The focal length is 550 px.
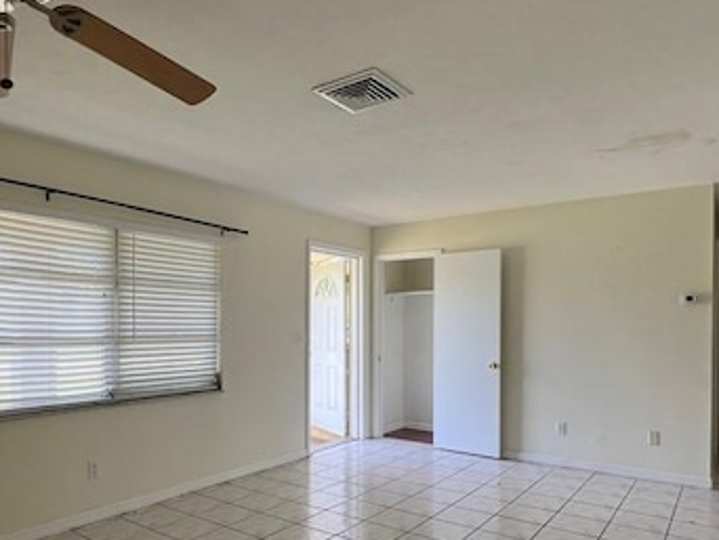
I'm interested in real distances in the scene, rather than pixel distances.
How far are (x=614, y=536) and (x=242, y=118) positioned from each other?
11.0 ft

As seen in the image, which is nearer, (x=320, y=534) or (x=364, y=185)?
(x=320, y=534)

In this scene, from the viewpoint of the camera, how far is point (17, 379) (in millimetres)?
3101

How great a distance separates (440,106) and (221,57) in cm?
114

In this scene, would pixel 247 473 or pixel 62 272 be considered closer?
pixel 62 272

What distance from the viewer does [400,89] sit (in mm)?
2720

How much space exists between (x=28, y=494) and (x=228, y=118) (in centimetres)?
254

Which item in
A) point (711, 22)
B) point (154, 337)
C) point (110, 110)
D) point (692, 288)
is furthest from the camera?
point (692, 288)

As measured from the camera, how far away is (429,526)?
11.5 ft

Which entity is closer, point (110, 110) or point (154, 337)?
point (110, 110)

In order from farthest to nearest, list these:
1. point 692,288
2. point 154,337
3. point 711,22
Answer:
point 692,288 > point 154,337 > point 711,22

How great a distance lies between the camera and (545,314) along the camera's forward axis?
17.6 ft

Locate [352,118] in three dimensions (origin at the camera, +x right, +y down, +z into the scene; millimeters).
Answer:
(-59, -794, 3081)

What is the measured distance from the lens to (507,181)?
454 centimetres

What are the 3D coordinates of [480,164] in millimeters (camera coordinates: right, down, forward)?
(820, -703, 4031)

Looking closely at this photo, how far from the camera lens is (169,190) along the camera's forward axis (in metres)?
4.16

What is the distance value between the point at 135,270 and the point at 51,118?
1.21 meters

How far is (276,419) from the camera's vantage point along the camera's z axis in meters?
4.95

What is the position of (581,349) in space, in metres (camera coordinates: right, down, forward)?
(2.00, 0.77, 5.15)

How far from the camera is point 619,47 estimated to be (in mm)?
2389

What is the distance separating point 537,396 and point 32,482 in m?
4.32

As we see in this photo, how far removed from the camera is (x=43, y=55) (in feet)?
7.61

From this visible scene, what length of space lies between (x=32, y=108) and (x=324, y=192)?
2378 millimetres
